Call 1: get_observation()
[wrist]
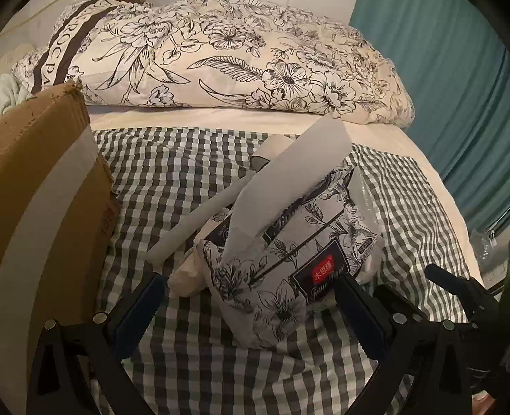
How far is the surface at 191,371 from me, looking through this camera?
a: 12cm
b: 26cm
a
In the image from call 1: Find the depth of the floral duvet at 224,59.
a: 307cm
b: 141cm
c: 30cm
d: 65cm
c
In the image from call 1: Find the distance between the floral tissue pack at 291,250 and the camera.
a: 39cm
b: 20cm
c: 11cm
c
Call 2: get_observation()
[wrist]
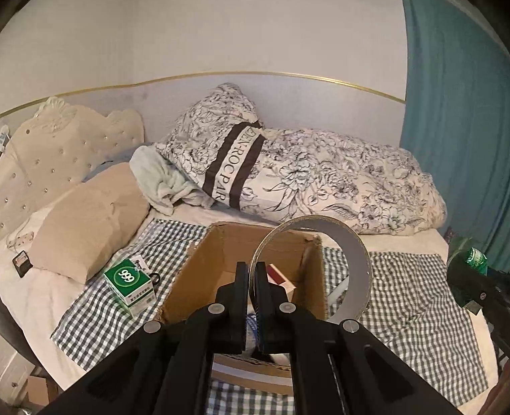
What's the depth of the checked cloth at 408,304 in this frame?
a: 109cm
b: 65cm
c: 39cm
c
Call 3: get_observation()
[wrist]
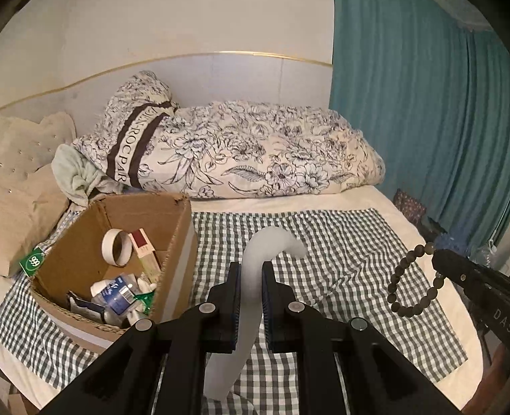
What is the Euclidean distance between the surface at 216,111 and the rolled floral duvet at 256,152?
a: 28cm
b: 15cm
a
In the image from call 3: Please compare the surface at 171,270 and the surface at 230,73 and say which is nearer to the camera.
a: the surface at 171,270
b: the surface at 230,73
a
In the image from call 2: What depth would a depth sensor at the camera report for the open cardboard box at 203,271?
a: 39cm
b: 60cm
a
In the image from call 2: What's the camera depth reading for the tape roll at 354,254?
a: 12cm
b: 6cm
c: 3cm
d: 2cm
a
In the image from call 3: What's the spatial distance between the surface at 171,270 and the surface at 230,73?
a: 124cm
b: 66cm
a
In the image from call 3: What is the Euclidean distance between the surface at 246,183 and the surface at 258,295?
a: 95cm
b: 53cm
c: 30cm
b
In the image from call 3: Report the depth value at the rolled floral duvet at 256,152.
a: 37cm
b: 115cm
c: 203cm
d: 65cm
d
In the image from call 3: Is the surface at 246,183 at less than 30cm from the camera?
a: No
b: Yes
a
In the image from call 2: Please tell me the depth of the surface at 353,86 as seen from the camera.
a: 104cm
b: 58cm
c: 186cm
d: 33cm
a
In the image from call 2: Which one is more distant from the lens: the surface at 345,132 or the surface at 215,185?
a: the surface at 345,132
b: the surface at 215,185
a
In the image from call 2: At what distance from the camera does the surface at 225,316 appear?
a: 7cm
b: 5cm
a
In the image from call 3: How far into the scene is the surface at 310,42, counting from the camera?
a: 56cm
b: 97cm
b
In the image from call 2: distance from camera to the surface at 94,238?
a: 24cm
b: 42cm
b
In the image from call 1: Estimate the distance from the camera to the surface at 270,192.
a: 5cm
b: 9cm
b
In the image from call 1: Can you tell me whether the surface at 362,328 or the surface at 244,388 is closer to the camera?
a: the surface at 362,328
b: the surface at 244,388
a
